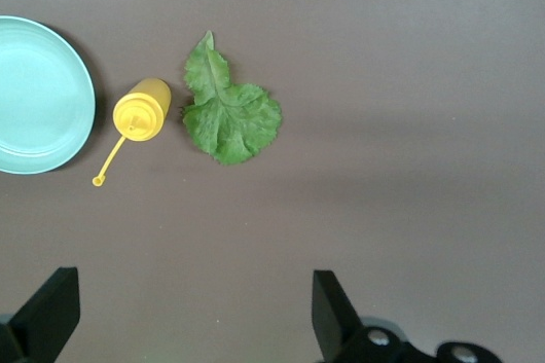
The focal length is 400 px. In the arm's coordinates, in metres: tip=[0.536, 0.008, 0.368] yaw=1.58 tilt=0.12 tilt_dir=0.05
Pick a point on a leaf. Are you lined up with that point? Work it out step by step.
Leaf: pixel (230, 119)
Going straight down, the gripper lands at: (212, 117)
Error right in the picture ~ 0.023 m
Error up in the picture ~ -0.005 m
Picture right, in the arm's axes = (cos(yaw), sin(yaw)) = (cos(1.58), sin(1.58)) = (-0.009, 1.000)
Picture up, in the arm's axes = (-sin(yaw), cos(yaw)) = (-1.000, -0.009)
Move = error right * picture right + error up * picture up = 0.023 * (-0.009, 1.000) + (-0.005) * (-1.000, -0.009) = (0.005, 0.023) m
Target = tip + move = (0.536, 0.008) + (0.005, 0.023) = (0.541, 0.031) m
Distance to move = sqrt(0.005**2 + 0.023**2) = 0.024 m
Lined up (within 0.02 m)? 0.024 >= 0.02, so no
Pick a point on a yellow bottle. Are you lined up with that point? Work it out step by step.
Yellow bottle: pixel (139, 112)
Going straight down, the gripper lands at: (212, 117)
Error right in the picture ~ -0.065 m
Error up in the picture ~ 0.031 m
Picture right, in the arm's axes = (cos(yaw), sin(yaw)) = (cos(1.58), sin(1.58)) = (-0.009, 1.000)
Picture up, in the arm's axes = (-sin(yaw), cos(yaw)) = (-1.000, -0.009)
Move = error right * picture right + error up * picture up = -0.065 * (-0.009, 1.000) + 0.031 * (-1.000, -0.009) = (-0.030, -0.065) m
Target = tip + move = (0.536, 0.008) + (-0.030, -0.065) = (0.506, -0.057) m
Distance to move = sqrt((-0.030)**2 + (-0.065)**2) = 0.072 m
Lined up (within 0.02 m)? 0.072 >= 0.02, so no
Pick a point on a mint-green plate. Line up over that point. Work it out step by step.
Mint-green plate: pixel (13, 97)
Going straight down, the gripper lands at: (212, 117)
Error right in the picture ~ -0.256 m
Error up in the picture ~ 0.025 m
Picture right, in the arm's axes = (cos(yaw), sin(yaw)) = (cos(1.58), sin(1.58)) = (-0.009, 1.000)
Picture up, in the arm's axes = (-sin(yaw), cos(yaw)) = (-1.000, -0.009)
Move = error right * picture right + error up * picture up = -0.256 * (-0.009, 1.000) + 0.025 * (-1.000, -0.009) = (-0.023, -0.256) m
Target = tip + move = (0.536, 0.008) + (-0.023, -0.256) = (0.513, -0.248) m
Distance to move = sqrt((-0.023)**2 + (-0.256)**2) = 0.257 m
Lined up to begin with (within 0.02 m)? 0.257 >= 0.02, so no
